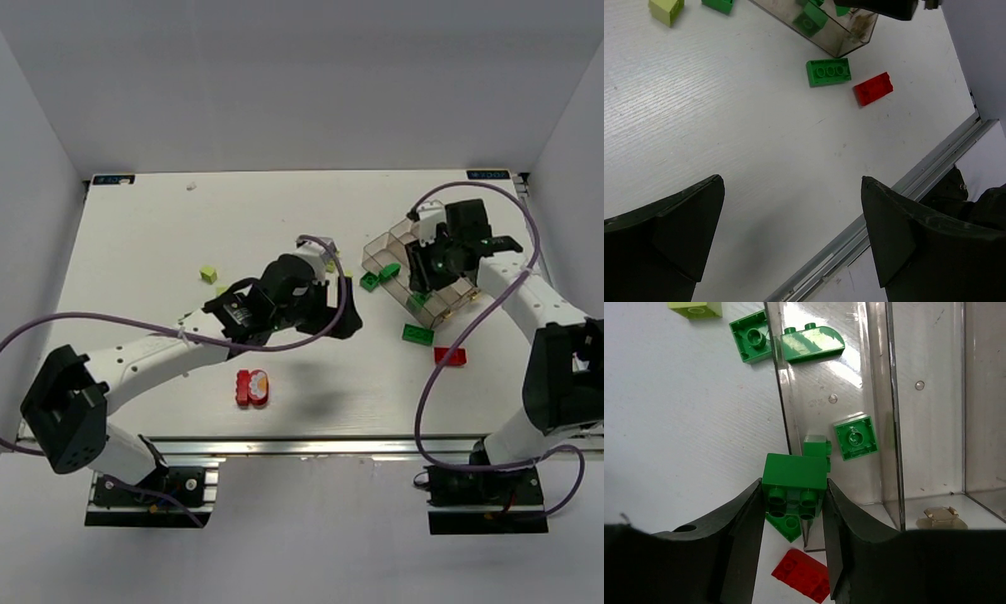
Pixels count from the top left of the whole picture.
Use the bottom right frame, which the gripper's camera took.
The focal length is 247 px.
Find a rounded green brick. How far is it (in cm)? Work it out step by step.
Location: (810, 345)
Endpoints: (782, 347), (840, 335)
Span in pixels = sqrt((840 - 782)**2 + (347 - 335)**2) = 59 px
Real span ~ 4.5 cm
Distance = focal length * real span / span in pixels = 247 * 4.5 / 59 = 18.8 cm
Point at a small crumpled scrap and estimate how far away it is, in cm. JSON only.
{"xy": [940, 516], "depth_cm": 21.1}
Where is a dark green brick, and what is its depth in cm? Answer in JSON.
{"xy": [794, 473], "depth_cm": 12.0}
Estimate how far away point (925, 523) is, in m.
0.208
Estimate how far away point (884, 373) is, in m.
0.218
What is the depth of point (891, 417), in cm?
22.3
